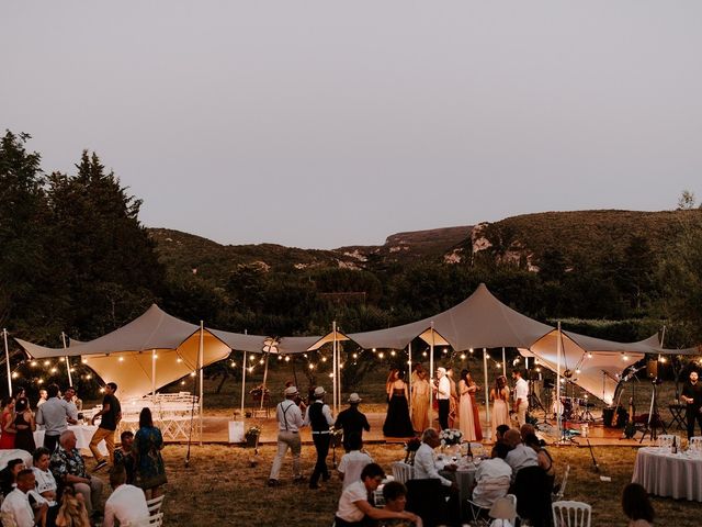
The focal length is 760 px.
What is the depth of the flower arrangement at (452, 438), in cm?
977.3
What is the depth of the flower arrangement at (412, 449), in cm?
870.3
